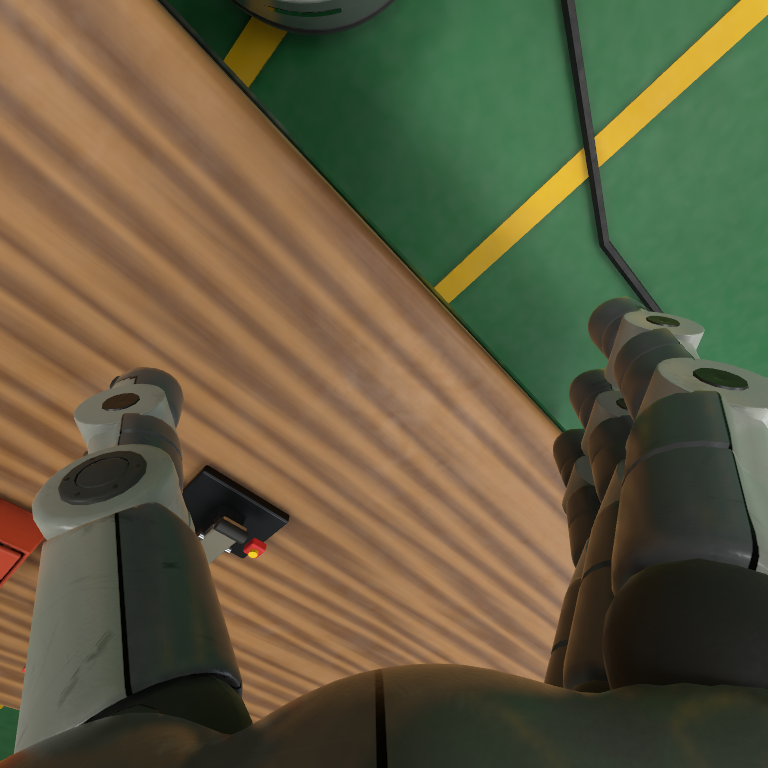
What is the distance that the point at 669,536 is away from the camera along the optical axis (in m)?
0.050

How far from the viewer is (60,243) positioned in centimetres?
36.9

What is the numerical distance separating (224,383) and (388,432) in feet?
0.678

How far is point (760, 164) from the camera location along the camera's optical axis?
1.058m

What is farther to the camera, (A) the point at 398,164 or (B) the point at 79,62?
(A) the point at 398,164

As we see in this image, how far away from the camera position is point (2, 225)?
1.180ft

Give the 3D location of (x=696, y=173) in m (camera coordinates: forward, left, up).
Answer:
(1.063, -0.866, 0.583)

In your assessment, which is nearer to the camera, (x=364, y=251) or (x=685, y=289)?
(x=364, y=251)

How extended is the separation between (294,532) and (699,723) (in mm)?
598

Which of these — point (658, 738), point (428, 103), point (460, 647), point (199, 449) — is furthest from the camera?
point (428, 103)

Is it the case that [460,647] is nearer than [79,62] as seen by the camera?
No

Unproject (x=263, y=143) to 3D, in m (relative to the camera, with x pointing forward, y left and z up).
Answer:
(0.336, 0.106, 0.211)

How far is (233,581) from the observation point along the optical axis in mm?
623

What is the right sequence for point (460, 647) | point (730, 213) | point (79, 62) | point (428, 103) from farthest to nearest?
point (730, 213), point (428, 103), point (460, 647), point (79, 62)

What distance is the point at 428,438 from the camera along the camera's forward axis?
0.498 metres

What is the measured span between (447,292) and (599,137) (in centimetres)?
54.9

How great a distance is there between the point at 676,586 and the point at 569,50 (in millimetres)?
1258

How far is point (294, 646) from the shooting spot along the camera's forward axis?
72.2cm

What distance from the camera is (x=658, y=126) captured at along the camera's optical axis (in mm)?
1006

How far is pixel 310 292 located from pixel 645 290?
1206 mm

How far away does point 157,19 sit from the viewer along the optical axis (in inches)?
11.67

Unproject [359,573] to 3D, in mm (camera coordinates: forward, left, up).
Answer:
(625, 40, -309)
